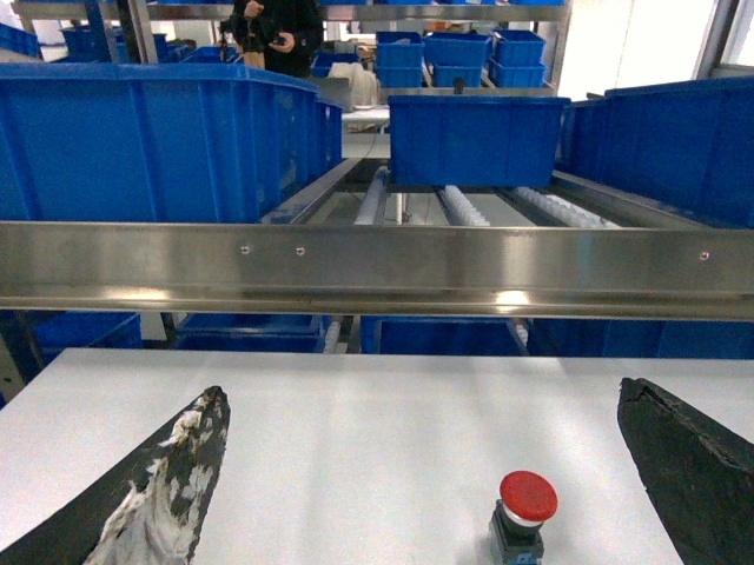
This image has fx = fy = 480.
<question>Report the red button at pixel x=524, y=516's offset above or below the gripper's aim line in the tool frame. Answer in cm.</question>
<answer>It's 21.1 cm down.</answer>
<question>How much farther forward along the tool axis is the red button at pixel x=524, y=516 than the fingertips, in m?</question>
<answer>That'd be 0.116 m.</answer>
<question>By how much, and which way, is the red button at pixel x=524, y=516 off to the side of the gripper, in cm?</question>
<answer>Roughly 8.0 cm to the right.</answer>
